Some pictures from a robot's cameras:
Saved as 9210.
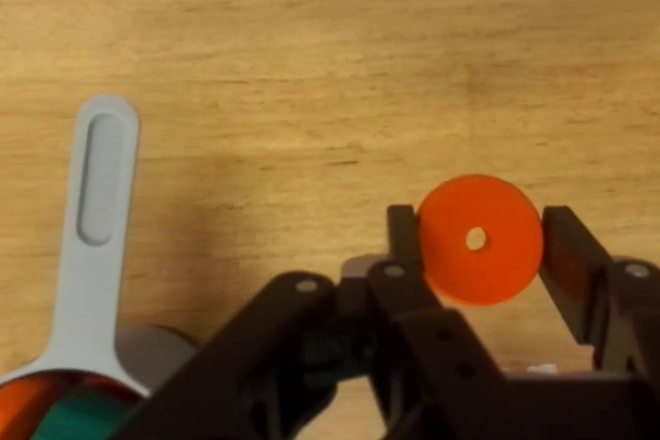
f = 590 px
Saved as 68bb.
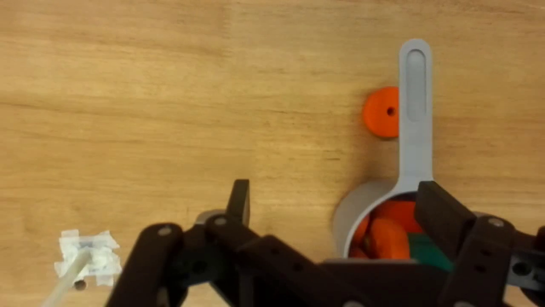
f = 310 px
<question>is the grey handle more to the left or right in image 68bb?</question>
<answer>right</answer>
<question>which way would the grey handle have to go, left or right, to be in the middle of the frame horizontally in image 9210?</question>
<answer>right</answer>
